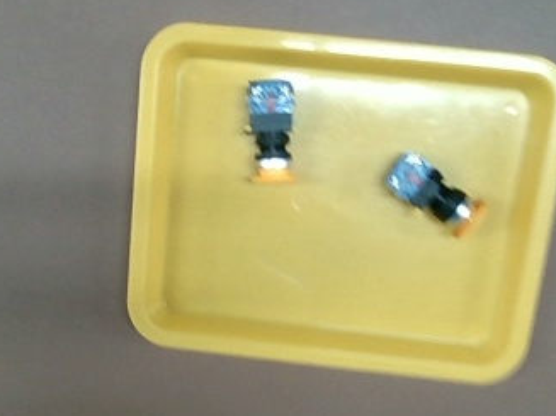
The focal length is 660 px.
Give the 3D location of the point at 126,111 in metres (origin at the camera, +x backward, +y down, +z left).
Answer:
(-0.548, -0.080, 0.126)

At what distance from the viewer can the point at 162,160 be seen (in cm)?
54.1

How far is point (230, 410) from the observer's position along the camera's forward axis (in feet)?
1.90

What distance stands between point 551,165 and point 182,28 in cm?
30.3

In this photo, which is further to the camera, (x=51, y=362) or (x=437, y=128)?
(x=51, y=362)

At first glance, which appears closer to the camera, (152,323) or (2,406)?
(152,323)

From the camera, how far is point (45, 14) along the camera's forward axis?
54.0cm

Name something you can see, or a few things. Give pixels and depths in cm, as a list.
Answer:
- yellow tray (334, 275): 56.1 cm

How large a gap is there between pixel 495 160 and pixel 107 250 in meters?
0.33

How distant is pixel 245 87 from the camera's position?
54.2 cm

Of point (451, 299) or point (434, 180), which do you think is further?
point (451, 299)

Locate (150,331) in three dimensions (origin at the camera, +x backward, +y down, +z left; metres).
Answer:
(-0.545, 0.105, 0.107)

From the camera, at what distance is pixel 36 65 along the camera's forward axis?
0.55m

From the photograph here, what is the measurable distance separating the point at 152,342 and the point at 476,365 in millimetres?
278

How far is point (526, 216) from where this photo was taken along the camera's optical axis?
0.53m

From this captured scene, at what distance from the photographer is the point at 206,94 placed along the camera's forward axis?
54.4 centimetres

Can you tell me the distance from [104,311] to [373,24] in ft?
1.08

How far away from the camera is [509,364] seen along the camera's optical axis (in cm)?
53.9
